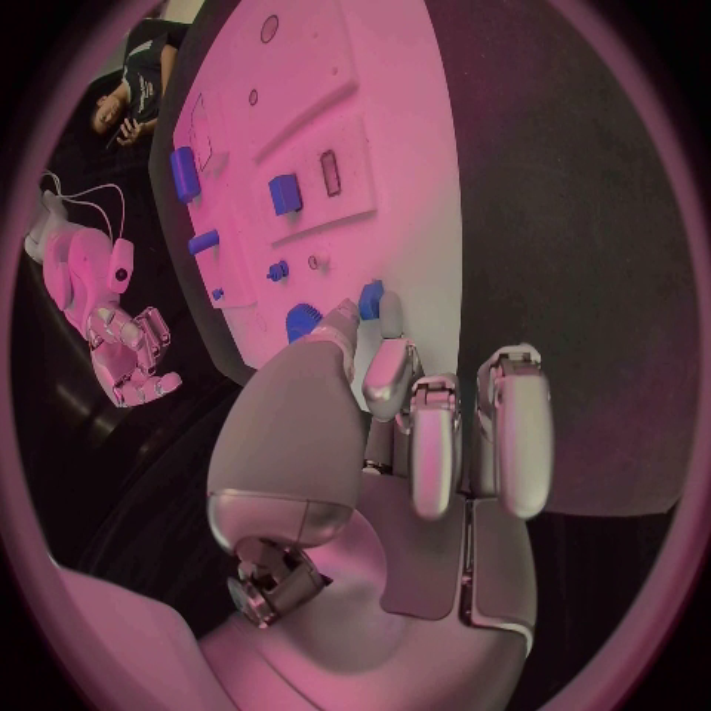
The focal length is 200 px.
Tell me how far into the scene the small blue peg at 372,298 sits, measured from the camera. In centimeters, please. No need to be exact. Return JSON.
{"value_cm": 13}
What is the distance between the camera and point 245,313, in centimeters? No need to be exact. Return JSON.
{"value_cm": 27}
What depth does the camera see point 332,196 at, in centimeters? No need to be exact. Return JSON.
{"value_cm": 12}
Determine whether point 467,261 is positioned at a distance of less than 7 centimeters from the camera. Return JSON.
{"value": false}
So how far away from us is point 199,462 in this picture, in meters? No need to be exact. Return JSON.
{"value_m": 0.68}
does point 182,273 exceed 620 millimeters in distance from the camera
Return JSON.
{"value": false}
